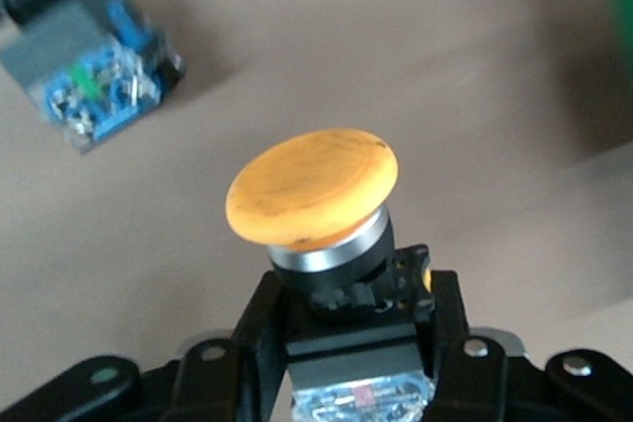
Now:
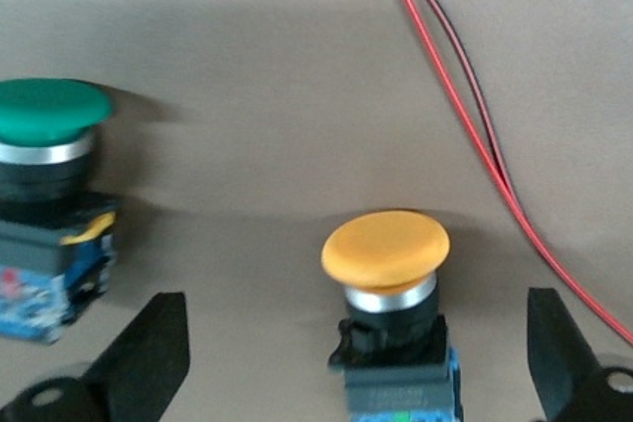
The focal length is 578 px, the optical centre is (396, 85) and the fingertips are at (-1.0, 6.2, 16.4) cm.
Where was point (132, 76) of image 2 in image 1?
out of view
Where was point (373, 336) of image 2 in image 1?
out of view
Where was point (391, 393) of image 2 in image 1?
[45, 48]
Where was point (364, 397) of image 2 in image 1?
[25, 64]
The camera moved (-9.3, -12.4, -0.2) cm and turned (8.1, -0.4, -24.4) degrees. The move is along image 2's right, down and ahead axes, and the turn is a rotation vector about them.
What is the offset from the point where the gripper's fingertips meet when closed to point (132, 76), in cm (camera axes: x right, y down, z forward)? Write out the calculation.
In image 1: out of view, so can't triangulate
Depth ≈ 19.2 cm
Right of the camera = (x - centre x) × depth / focal length = (132 - 396) × 19.2 / 578 = -8.8 cm
Down from the camera = (y - centre y) × depth / focal length = (76 - 85) × 19.2 / 578 = -0.3 cm
Offset = (right, down, depth) - fingertips = (-8.8, -0.3, 19.2) - (-1.0, 6.2, 16.4) = (-7.8, -6.5, 2.8) cm
Is that point where the fingertips would close? no
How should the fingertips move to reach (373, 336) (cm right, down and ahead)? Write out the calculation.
In image 1: out of view, so can't triangulate
Depth ≈ 17.5 cm
Right of the camera = (x - centre x) × depth / focal length = (373 - 396) × 17.5 / 578 = -0.7 cm
Down from the camera = (y - centre y) × depth / focal length = (336 - 85) × 17.5 / 578 = 7.6 cm
Offset = (right, down, depth) - fingertips = (-0.7, 7.6, 17.5) - (-1.0, 6.2, 16.4) = (0.3, 1.4, 1.1) cm
Is that point where the fingertips would close? maybe
